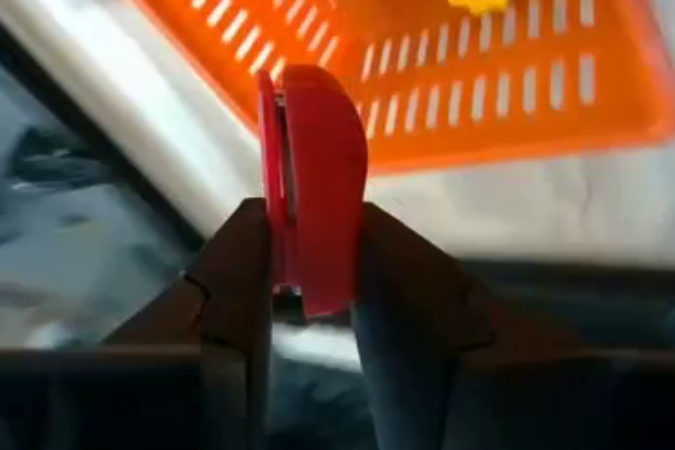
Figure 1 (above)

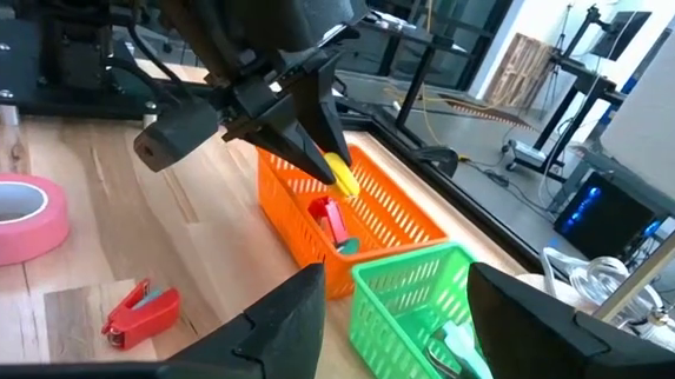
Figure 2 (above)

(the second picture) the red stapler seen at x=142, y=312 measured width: 3 cm
